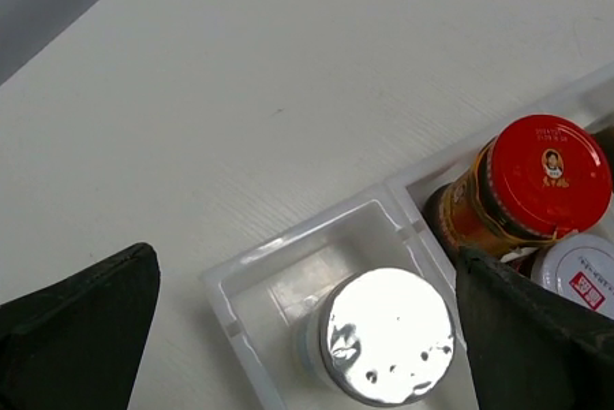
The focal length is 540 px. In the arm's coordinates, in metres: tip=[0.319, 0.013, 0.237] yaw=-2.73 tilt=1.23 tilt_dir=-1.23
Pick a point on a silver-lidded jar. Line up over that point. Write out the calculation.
Silver-lidded jar: at (378, 340)
Spot straight below the gripper: (253, 331)
Offset right in the image: about 0.042 m
Offset up in the image: about -0.016 m
Image right, in the arm's axes = (cos(yaw), sin(yaw)) = (cos(-2.73), sin(-2.73)) = (-0.916, -0.400)
Image up, in the arm's axes = (-sin(yaw), cos(yaw)) = (0.400, -0.916)
Move = offset right * image right + offset up * image up = 0.042 * (-0.916, -0.400) + (-0.016) * (0.400, -0.916) = (-0.045, -0.002) m
Goal = tip + move = (0.319, 0.013) + (-0.045, -0.002) = (0.274, 0.011) m
Distance to move = sqrt((-0.045)^2 + (-0.002)^2) = 0.045 m
Lined up already (within 0.02 m)? 0.045 >= 0.02, so no
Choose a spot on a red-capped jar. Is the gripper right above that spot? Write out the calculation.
Red-capped jar: at (535, 187)
Spot straight below the gripper: (253, 331)
Offset right in the image: about 0.127 m
Offset up in the image: about 0.059 m
Image right, in the arm's axes = (cos(yaw), sin(yaw)) = (cos(-2.73), sin(-2.73)) = (-0.916, -0.400)
Image up, in the arm's axes = (-sin(yaw), cos(yaw)) = (0.400, -0.916)
Move = offset right * image right + offset up * image up = 0.127 * (-0.916, -0.400) + 0.059 * (0.400, -0.916) = (-0.093, -0.105) m
Goal = tip + move = (0.319, 0.013) + (-0.093, -0.105) = (0.226, -0.092) m
Distance to move = sqrt((-0.093)^2 + (-0.105)^2) = 0.140 m
Lined up (within 0.02 m)? 0.140 >= 0.02, so no
